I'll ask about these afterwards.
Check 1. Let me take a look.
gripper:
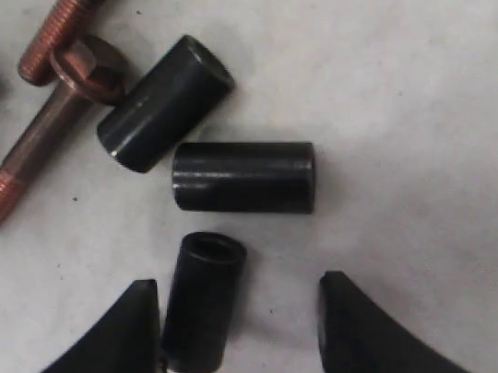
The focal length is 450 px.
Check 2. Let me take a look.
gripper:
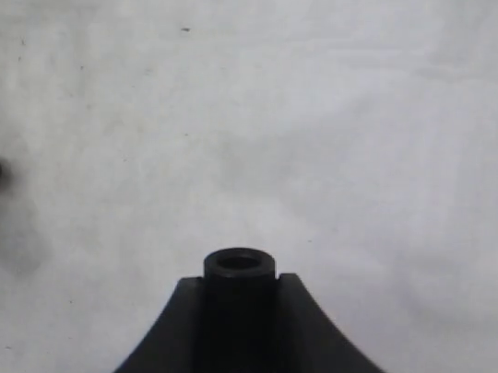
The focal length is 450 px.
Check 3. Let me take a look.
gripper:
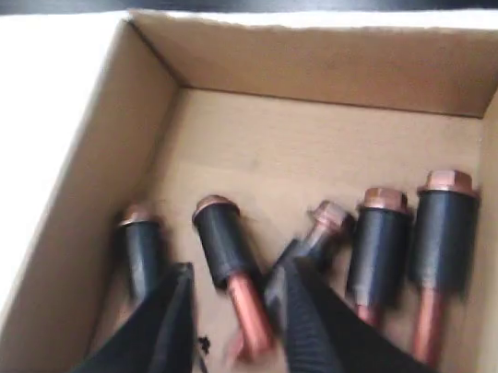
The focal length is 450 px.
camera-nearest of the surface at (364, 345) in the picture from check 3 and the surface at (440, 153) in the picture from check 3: the surface at (364, 345) in the picture from check 3
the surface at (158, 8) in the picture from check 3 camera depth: 27.6 cm
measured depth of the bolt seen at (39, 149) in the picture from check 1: 12.2 cm
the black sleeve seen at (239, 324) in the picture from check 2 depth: 10.4 cm
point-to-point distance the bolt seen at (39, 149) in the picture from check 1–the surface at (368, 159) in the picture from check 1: 8.8 cm
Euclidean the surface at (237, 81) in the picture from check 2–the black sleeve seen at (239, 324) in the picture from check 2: 10.7 cm
